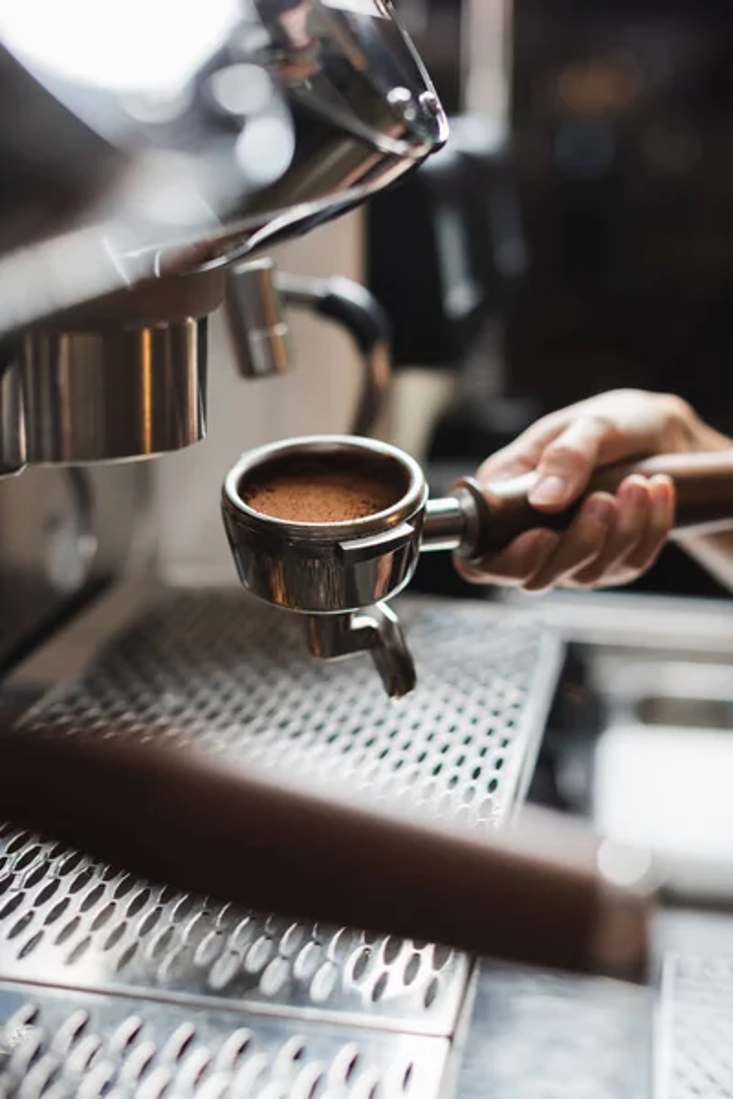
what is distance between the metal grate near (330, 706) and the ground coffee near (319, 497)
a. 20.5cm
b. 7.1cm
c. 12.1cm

a

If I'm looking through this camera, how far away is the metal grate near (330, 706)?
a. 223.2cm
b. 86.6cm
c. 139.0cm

b

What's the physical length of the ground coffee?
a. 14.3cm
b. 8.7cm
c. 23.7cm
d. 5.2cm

d

